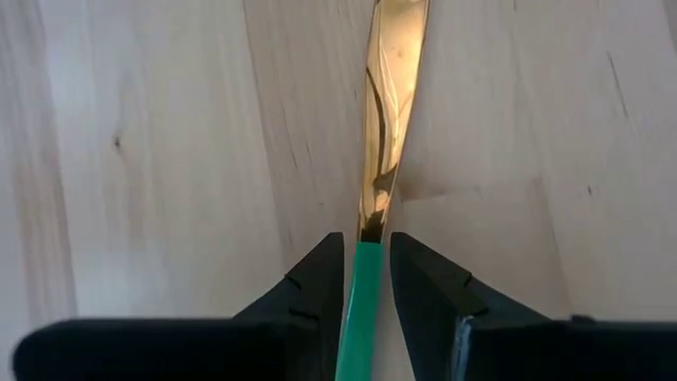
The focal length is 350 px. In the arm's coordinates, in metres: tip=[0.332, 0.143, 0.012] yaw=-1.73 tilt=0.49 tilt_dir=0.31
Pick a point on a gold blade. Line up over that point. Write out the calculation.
Gold blade: pixel (388, 122)
Where the gripper would land: (375, 244)
Gap right in the image ~ 0.005 m
Gap up in the image ~ 0.043 m
Image right, in the arm's axes = (cos(yaw), sin(yaw)) = (cos(-1.73), sin(-1.73)) = (-0.159, -0.987)
Image up, in the arm's axes = (-sin(yaw), cos(yaw)) = (0.987, -0.159)
Move = gap right * image right + gap up * image up = 0.005 * (-0.159, -0.987) + 0.043 * (0.987, -0.159) = (0.042, -0.012) m
Goal = tip + move = (0.332, 0.143) + (0.042, -0.012) = (0.374, 0.131) m
Length of the move = sqrt(0.042**2 + (-0.012)**2) = 0.044 m
Already lined up (within 0.02 m)? 0.044 >= 0.02, so no
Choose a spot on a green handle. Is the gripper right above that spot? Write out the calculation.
Green handle: pixel (355, 348)
Where the gripper would land: (375, 244)
Gap right in the image ~ -0.006 m
Gap up in the image ~ -0.035 m
Image right, in the arm's axes = (cos(yaw), sin(yaw)) = (cos(-1.73), sin(-1.73)) = (-0.159, -0.987)
Image up, in the arm's axes = (-sin(yaw), cos(yaw)) = (0.987, -0.159)
Move = gap right * image right + gap up * image up = -0.006 * (-0.159, -0.987) + (-0.035) * (0.987, -0.159) = (-0.034, 0.011) m
Goal = tip + move = (0.332, 0.143) + (-0.034, 0.011) = (0.298, 0.154) m
Length of the move = sqrt((-0.034)**2 + 0.011**2) = 0.036 m
Lined up (within 0.02 m)? 0.036 >= 0.02, so no
